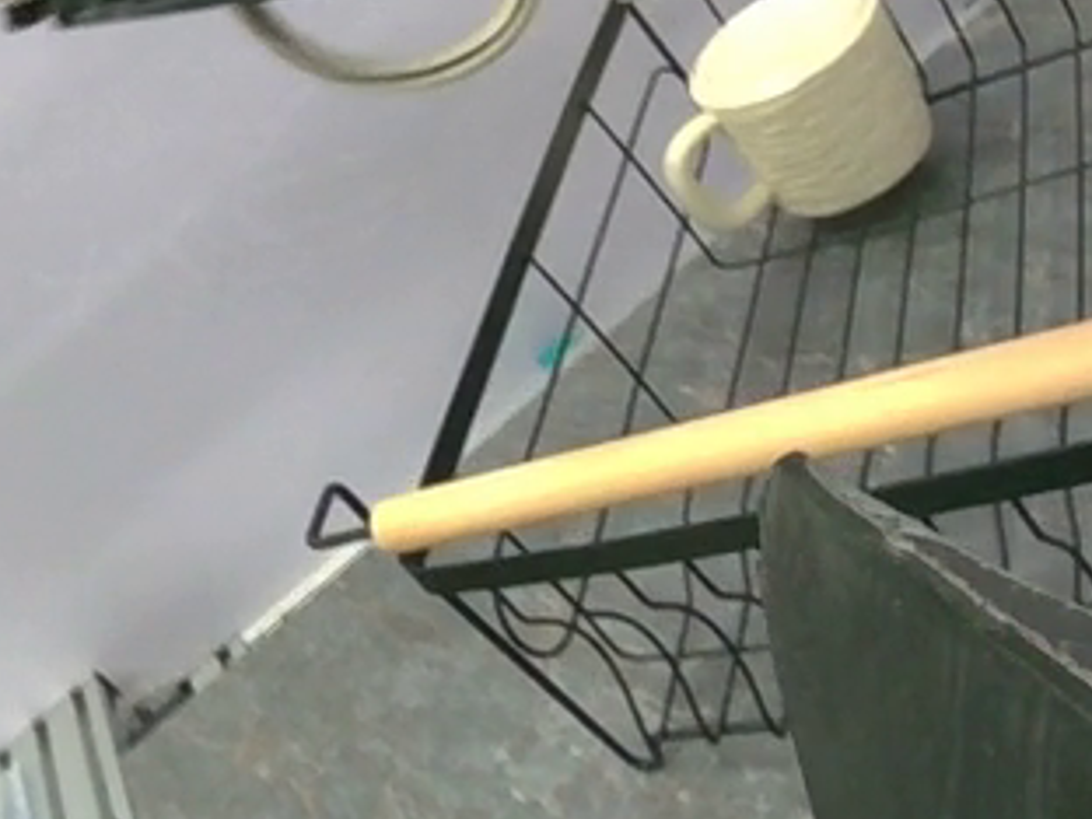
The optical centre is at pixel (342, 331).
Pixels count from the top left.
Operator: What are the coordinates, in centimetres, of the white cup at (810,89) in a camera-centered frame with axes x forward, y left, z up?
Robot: [71.8, -22.2, 11.5]
